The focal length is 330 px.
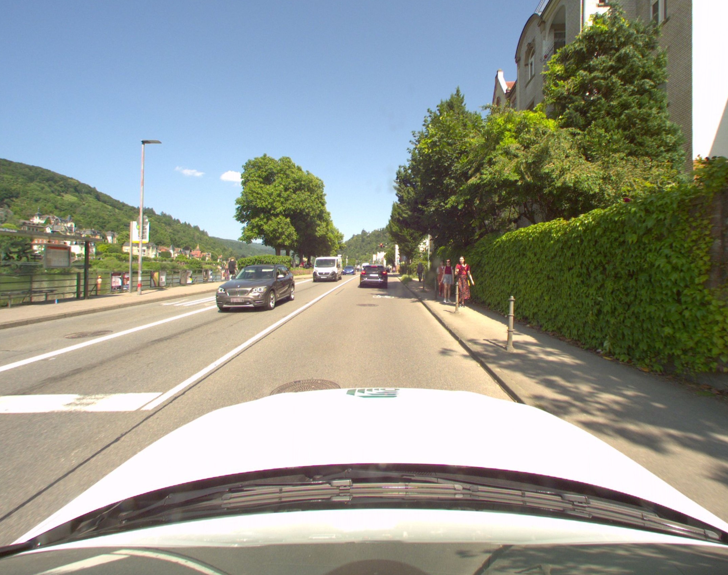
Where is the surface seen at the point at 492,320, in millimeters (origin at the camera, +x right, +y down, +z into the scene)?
(3180, 794, 8089)

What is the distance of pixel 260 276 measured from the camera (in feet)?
37.7

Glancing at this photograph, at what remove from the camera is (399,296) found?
50.4 feet

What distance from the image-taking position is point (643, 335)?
4500 millimetres

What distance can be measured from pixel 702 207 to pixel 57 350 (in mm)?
10013

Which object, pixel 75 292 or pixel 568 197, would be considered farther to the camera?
pixel 75 292

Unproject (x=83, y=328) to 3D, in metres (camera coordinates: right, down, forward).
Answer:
(-6.77, 0.96, 8.10)

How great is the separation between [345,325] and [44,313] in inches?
345

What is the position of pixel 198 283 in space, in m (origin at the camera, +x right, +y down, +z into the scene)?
(-11.64, -0.32, 23.29)

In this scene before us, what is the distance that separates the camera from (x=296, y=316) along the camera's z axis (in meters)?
9.24

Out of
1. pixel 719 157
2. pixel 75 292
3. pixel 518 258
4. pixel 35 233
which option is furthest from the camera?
pixel 75 292

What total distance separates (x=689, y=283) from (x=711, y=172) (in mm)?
1286

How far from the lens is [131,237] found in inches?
632

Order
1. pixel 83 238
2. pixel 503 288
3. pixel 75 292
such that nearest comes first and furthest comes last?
pixel 503 288 → pixel 83 238 → pixel 75 292

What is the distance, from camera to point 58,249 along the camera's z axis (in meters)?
12.7

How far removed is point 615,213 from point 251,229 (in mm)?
46538

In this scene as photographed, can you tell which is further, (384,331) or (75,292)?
(75,292)

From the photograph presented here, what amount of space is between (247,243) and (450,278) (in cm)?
3972

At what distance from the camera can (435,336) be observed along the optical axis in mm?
6877

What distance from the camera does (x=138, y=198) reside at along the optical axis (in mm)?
14930

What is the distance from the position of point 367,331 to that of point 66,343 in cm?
593

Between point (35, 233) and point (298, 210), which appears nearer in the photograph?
point (35, 233)

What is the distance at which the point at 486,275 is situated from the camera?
426 inches
